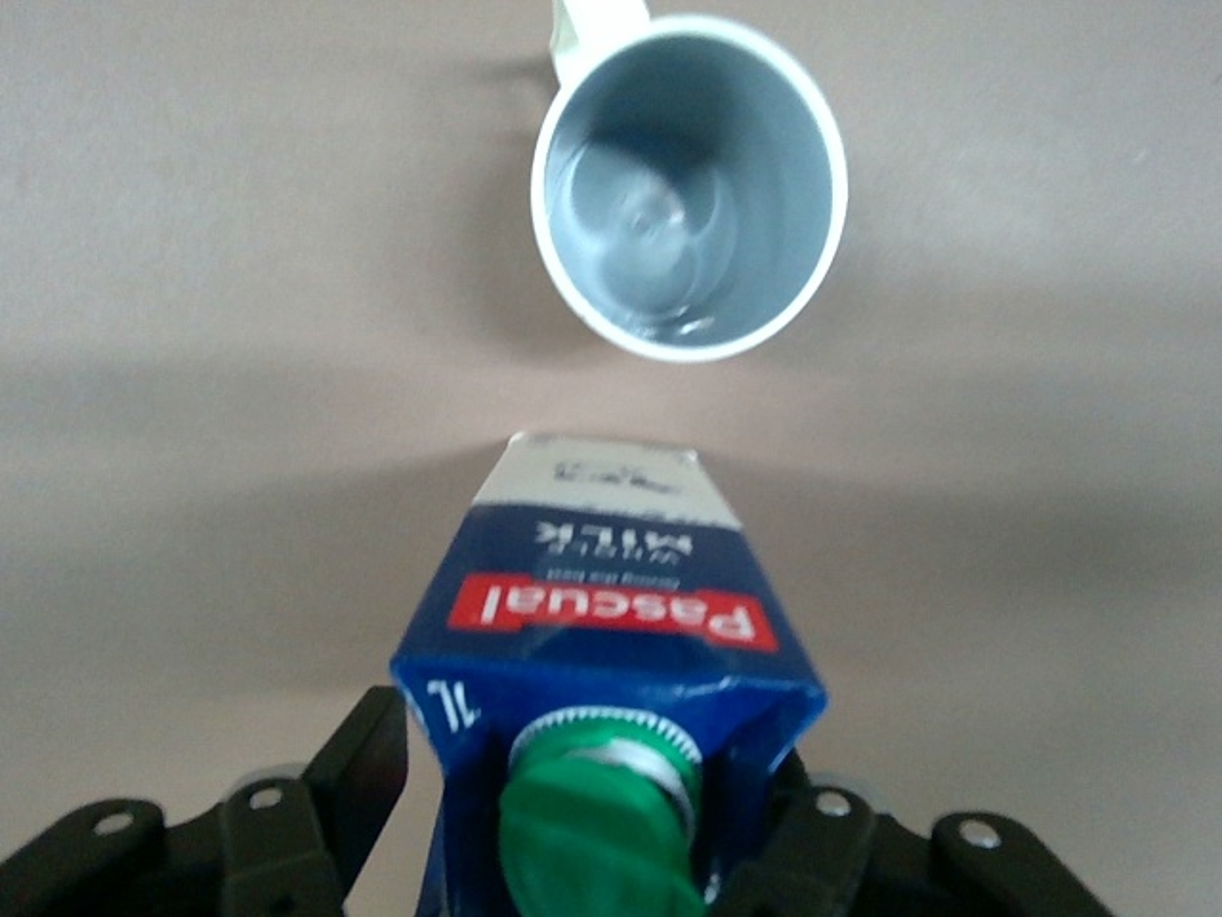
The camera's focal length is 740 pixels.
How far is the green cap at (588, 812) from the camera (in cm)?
12.1
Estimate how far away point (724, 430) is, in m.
0.30
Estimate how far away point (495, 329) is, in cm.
28.3
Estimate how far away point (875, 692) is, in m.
0.34
